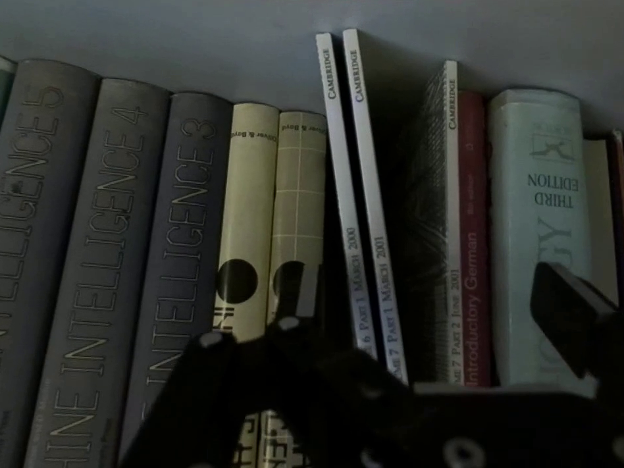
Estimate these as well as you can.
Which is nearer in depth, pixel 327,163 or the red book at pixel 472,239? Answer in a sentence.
The nearer one is the red book at pixel 472,239.
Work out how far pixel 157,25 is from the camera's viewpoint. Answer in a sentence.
It's roughly 20.2 centimetres from the lens.
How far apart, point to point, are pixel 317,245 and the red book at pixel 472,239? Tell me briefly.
Approximately 8.5 centimetres.
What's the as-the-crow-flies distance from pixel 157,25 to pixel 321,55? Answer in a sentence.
I get 7.5 centimetres.
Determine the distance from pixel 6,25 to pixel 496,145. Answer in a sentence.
The distance is about 23.4 centimetres.
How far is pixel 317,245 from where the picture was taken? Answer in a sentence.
I'd say 24.7 centimetres.
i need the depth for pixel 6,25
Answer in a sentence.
It's roughly 22.0 centimetres from the lens.
